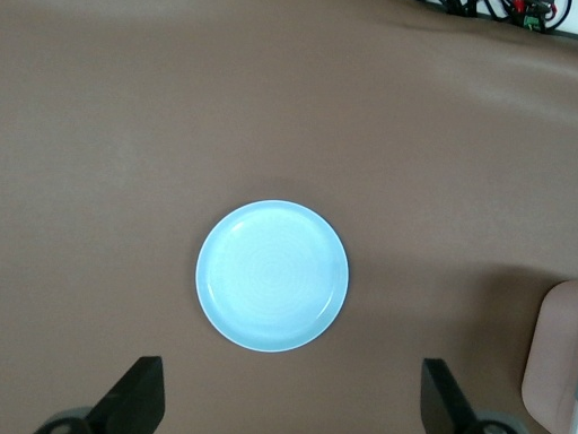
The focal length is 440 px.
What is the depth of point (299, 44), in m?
0.562
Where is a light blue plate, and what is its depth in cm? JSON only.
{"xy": [272, 268], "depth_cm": 54.9}
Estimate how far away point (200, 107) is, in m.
0.544
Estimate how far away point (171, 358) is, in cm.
53.7
